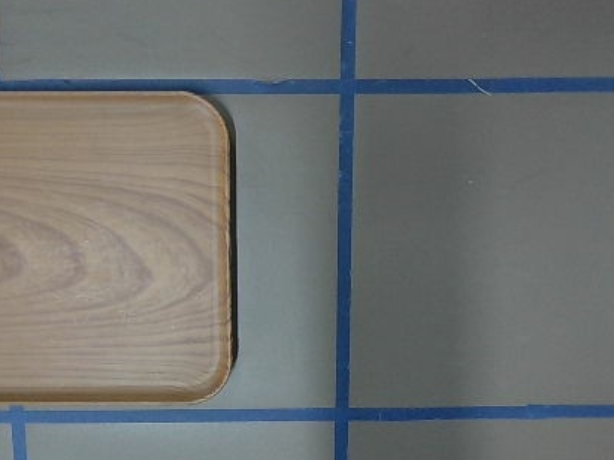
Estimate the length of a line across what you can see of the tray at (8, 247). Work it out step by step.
Actual size ≈ 22.4 cm
Edges: (17, 93), (17, 401)
Size in the image = 401 − 93 = 308 px
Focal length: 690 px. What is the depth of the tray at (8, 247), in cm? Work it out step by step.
Depth = focal length × actual size ÷ size in the image = 690 × 22.4 ÷ 308 = 50.2 cm
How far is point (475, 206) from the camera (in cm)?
49.1
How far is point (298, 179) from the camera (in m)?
0.49
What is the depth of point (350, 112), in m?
0.48
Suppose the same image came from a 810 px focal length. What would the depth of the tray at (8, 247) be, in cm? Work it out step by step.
Depth = focal length × actual size ÷ size in the image = 810 × 22.4 ÷ 308 = 58.9 cm
